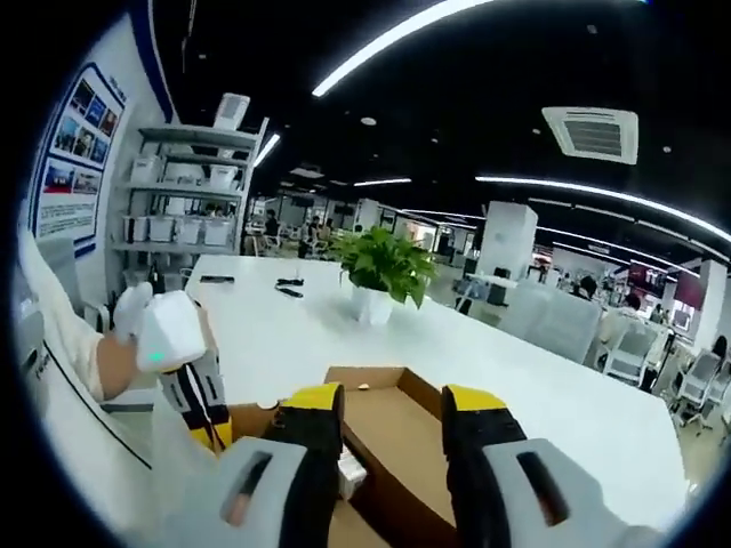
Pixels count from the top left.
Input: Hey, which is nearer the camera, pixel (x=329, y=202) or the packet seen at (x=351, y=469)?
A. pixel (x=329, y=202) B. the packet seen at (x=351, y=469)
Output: B
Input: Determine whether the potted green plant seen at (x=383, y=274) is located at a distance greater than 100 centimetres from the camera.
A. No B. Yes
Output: A
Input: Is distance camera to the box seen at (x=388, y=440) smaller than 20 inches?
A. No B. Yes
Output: B
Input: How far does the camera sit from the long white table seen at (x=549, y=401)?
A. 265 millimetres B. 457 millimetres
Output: B
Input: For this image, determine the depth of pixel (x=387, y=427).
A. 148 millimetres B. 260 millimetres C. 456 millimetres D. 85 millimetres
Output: B
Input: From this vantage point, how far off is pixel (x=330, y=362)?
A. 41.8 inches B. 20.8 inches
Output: B
